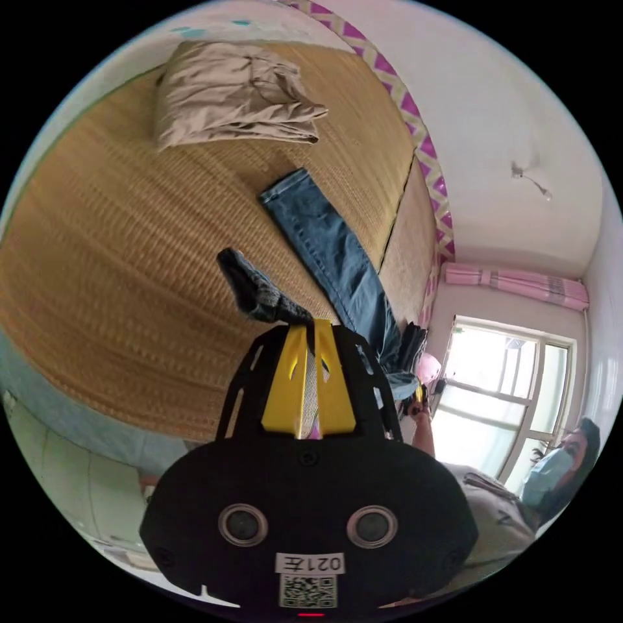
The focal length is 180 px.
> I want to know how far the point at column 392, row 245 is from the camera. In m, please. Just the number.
0.815
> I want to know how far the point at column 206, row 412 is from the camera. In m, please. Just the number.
0.307
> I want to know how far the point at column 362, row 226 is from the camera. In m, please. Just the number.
0.583
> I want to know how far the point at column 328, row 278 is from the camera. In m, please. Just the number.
0.485
